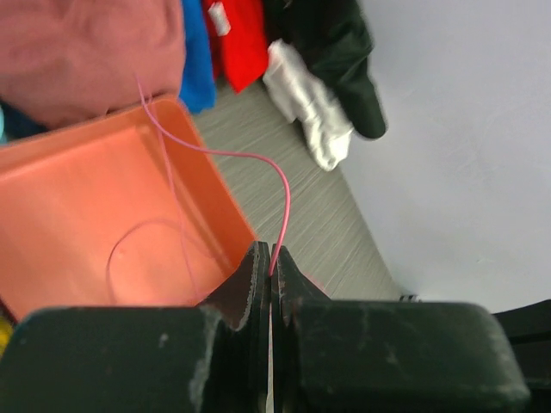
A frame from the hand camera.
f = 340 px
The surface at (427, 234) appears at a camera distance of 59.7 centimetres.
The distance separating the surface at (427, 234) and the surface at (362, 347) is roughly 62.4 centimetres.
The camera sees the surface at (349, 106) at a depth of 42.5 centimetres.
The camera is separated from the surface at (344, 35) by 36.6 centimetres.
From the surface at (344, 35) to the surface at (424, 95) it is 19.8 centimetres.
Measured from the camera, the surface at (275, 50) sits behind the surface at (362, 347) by 38.0 centimetres.
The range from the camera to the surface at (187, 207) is 34.3 centimetres.
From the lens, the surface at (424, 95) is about 49.8 centimetres away.
